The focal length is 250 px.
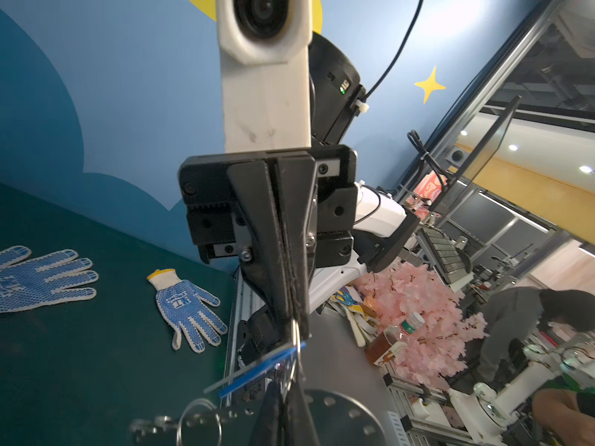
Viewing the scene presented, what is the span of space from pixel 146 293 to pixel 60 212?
286 mm

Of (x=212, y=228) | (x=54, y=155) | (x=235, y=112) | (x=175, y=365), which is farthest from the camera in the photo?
(x=54, y=155)

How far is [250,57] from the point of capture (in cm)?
10.5

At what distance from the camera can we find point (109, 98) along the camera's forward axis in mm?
542

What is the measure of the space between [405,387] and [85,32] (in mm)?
1125

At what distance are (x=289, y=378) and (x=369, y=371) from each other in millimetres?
780

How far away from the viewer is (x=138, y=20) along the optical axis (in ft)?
1.63

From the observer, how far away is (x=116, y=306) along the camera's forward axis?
0.46 meters

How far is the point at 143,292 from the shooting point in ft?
1.71

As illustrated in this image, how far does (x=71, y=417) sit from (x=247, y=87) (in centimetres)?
46.6

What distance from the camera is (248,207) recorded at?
11.2 centimetres

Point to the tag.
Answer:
[257,371]

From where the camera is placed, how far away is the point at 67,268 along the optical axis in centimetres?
45.8

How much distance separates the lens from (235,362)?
0.51 metres

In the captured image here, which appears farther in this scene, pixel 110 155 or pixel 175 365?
pixel 110 155

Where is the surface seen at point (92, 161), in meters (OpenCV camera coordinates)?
(-0.497, -0.138, 0.585)

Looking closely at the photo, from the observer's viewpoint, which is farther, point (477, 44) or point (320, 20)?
point (477, 44)

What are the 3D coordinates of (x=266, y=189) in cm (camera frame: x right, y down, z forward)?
(-1.5, -1.3, 11.5)
